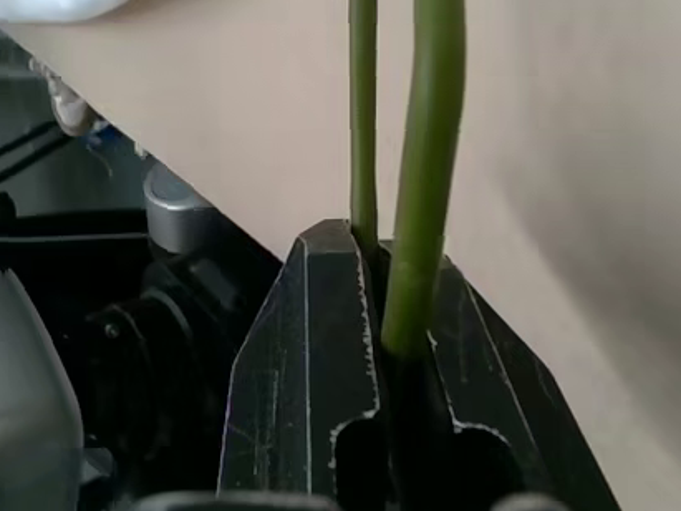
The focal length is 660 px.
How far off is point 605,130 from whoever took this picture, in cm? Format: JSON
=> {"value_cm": 10.4}
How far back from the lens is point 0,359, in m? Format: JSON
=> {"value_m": 0.298}
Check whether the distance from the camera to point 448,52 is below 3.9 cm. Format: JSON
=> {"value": false}
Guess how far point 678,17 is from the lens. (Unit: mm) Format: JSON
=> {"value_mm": 93}
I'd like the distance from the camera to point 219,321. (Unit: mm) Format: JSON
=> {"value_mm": 384}
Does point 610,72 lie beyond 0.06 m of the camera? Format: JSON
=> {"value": true}
